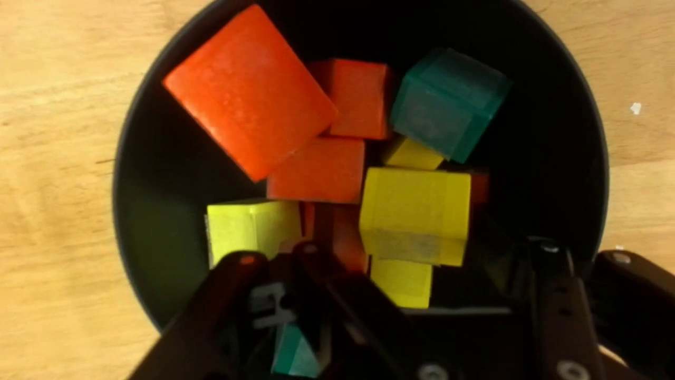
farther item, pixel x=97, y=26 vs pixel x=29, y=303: pixel x=29, y=303
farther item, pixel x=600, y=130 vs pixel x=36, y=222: pixel x=36, y=222
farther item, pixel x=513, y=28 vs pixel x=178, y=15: pixel x=178, y=15
